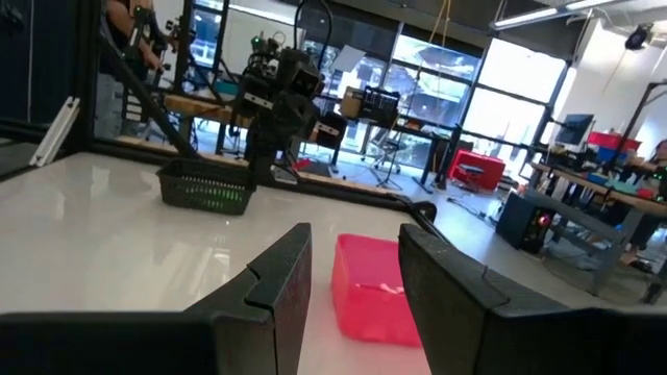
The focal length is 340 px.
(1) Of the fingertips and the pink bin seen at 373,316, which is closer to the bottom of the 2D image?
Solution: The pink bin seen at 373,316 is closer to the bottom edge than the fingertips.
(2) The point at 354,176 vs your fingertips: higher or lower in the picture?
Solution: The point at 354,176 is higher in the picture.
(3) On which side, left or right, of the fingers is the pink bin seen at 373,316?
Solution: Compared with the jaws, the pink bin seen at 373,316 is off to the right.
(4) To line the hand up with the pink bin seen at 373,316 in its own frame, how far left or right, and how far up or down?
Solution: The in-plane displacement from the gripper axis to the pink bin seen at 373,316 amounts to 1.2 inches to the right and 7.4 inches down.
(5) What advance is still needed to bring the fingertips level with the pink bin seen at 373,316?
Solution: Only counting the approach direction, the pink bin seen at 373,316 is forward of the fingertip plane by 7.0 inches.
